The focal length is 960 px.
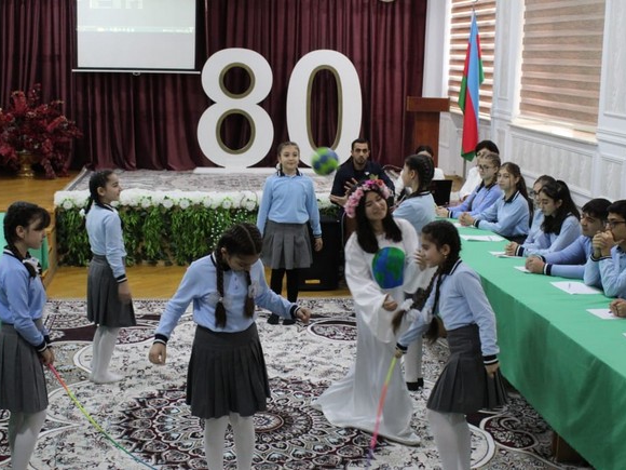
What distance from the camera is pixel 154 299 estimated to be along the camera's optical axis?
8324mm

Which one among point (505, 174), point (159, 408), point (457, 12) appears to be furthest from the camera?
point (457, 12)

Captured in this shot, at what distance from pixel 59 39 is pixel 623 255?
8.96m

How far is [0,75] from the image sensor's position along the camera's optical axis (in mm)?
12305

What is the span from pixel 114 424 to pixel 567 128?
5.25m

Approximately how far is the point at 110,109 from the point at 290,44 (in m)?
2.58

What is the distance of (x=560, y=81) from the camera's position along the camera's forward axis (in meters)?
8.93

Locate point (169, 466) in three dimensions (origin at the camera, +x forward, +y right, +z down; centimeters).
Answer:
(502, -75, 122)

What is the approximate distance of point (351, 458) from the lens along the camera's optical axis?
5166 millimetres

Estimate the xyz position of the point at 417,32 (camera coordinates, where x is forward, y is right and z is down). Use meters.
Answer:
(13.17, 1.43, -2.77)

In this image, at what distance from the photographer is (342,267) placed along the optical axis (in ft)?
29.7

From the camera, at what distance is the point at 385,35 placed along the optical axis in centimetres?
1310

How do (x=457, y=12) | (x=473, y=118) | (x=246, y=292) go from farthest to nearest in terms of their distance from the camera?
(x=457, y=12), (x=473, y=118), (x=246, y=292)

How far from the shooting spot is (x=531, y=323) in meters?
5.31

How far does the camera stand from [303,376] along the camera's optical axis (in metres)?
6.48

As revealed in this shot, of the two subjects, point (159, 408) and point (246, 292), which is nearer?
point (246, 292)

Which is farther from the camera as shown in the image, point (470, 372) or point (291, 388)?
point (291, 388)

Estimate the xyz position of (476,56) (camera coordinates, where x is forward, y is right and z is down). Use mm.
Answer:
(10183, 1730, -1885)

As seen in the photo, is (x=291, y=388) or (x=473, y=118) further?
(x=473, y=118)

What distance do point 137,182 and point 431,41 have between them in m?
4.52

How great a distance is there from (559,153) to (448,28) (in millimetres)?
4583

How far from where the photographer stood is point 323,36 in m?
12.9

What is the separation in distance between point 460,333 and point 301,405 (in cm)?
176
